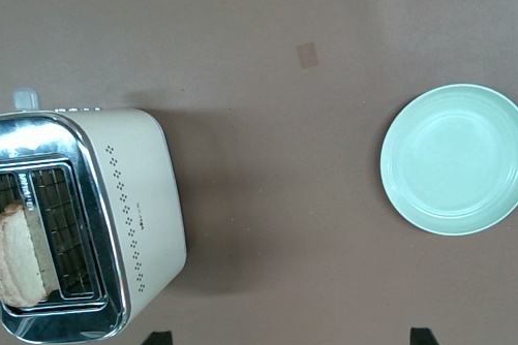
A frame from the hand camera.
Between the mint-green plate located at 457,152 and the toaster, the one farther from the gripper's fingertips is the mint-green plate.
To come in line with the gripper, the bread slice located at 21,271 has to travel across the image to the right.
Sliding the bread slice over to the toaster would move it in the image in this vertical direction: up.
